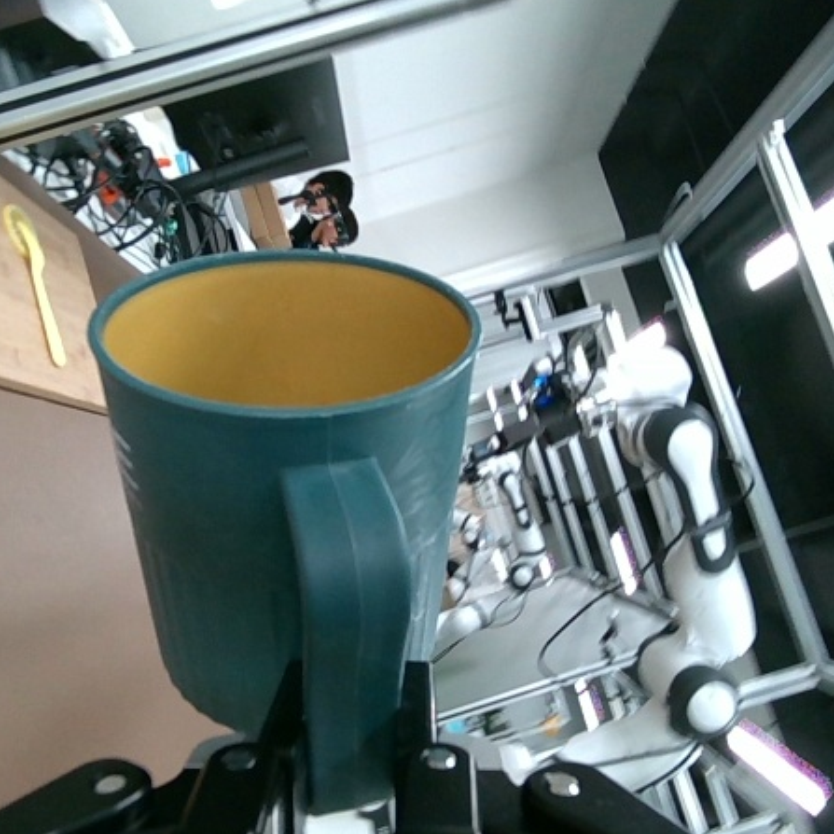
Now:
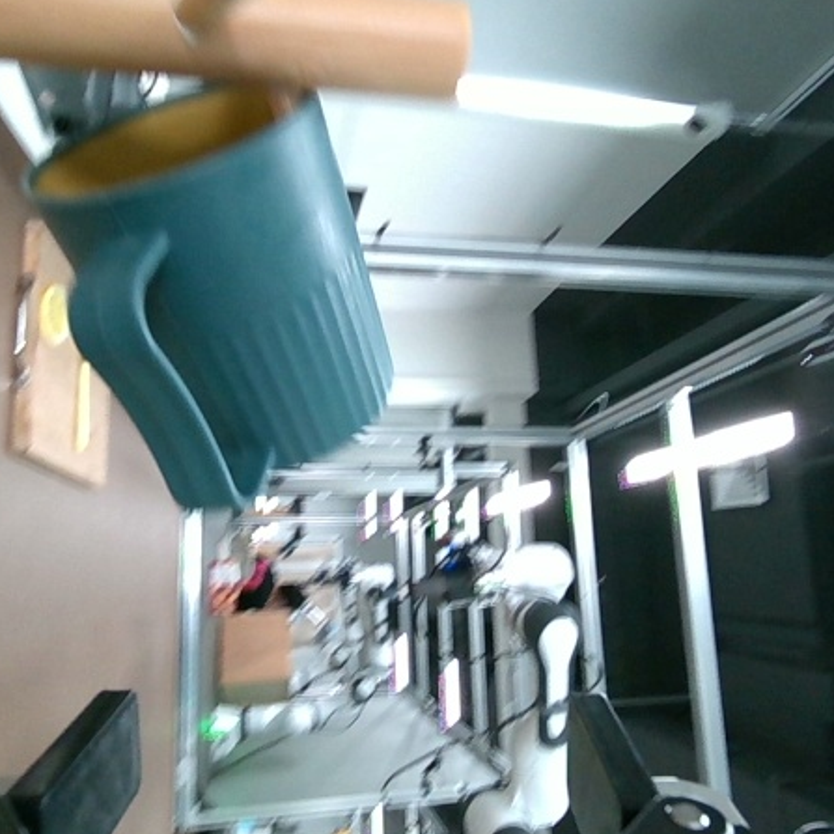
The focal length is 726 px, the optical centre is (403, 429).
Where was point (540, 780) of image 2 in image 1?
[713, 612]
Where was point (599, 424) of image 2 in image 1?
[689, 216]
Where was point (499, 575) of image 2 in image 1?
[602, 396]
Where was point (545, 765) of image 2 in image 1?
[715, 594]
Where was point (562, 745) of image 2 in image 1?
[730, 565]
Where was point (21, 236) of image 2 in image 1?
out of view
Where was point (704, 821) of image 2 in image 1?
on the gripper
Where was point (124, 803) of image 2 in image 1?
on the gripper
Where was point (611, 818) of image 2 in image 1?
on the gripper
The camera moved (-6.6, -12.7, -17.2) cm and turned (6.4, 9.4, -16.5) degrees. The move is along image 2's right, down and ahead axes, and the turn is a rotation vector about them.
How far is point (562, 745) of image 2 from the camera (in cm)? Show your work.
Match in image 1: (730, 565)
Lens distortion: small
Corrected for the turn = (730, 565) rotated by (-6.4, -9.4, 16.5) degrees = (544, 710)
Shift in y = 710 - 745 = -35 px
Pixels from centre = 710 - 429 = 281 px
Depth = (focal length · move down - pixels from centre · move ahead) / shift = (726 · (-12.7) - 281 · (-17.2)) / (-35) = (-9220.2 - (-4833.2)) / (-35) = -4387 / (-35) = 125.3 cm
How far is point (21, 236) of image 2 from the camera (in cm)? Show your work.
Match in image 1: out of view, so can't triangulate
Depth by eye ≈ 71.3 cm
